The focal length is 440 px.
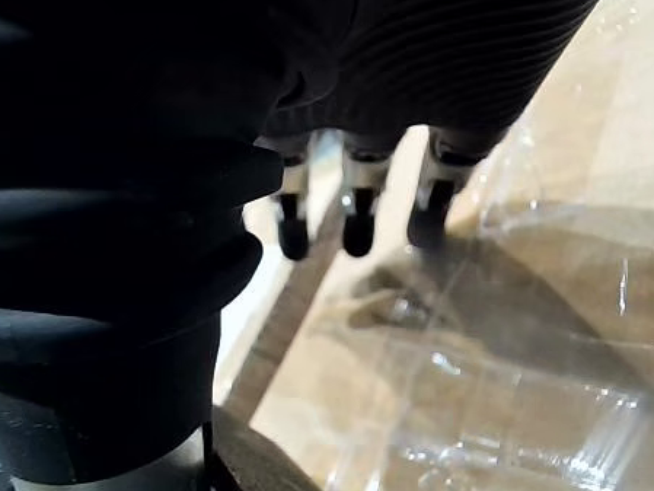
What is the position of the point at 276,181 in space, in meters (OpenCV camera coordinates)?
(-0.008, -0.010, 0.073)

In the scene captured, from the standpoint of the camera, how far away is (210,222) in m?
0.062

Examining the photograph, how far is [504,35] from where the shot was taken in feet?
0.259

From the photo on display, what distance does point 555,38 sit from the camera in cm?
8.3

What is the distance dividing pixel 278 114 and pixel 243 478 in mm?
76

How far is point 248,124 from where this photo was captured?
0.063 metres

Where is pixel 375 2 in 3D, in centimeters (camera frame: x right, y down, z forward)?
(0.7, -3.5, 6.9)

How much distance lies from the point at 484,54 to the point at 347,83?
2.4 centimetres

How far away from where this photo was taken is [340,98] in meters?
0.095

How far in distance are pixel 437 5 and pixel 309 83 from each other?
2.2 centimetres

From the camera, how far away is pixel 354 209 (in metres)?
0.176

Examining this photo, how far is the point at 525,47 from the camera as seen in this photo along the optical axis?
8.3cm

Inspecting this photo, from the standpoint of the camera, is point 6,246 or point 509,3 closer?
point 6,246

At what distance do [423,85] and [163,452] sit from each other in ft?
0.266

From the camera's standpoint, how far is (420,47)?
0.080m

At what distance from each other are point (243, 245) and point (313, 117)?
0.045 metres

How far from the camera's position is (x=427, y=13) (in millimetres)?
73

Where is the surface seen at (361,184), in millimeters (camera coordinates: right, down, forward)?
(12, -22, 164)
